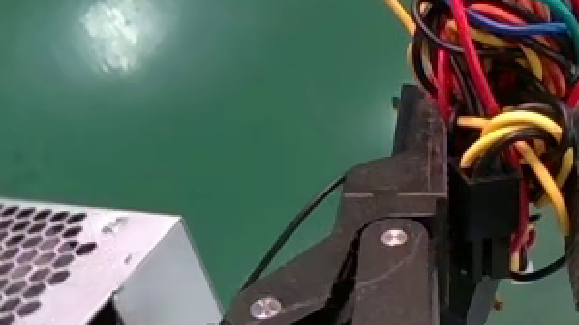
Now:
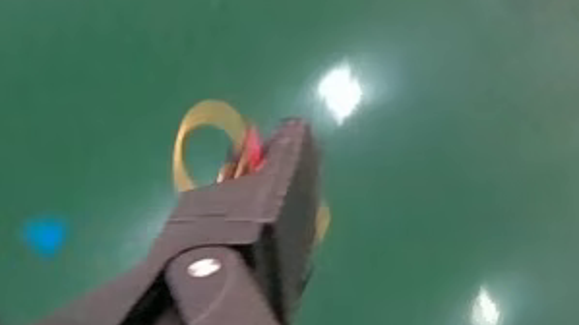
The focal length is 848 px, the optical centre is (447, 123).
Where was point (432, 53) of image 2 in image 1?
out of view
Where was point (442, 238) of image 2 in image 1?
[372, 25]
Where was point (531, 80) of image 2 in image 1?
out of view
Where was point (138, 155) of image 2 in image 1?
out of view
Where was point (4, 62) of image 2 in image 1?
out of view
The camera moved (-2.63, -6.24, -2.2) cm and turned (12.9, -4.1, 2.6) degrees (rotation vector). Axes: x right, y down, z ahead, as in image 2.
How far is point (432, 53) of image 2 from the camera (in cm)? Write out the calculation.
Match in image 1: out of view, so can't triangulate
Estimated depth ~ 285.1 cm
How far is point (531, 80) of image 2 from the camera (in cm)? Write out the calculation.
Match in image 1: out of view, so can't triangulate
Estimated depth ~ 348.1 cm
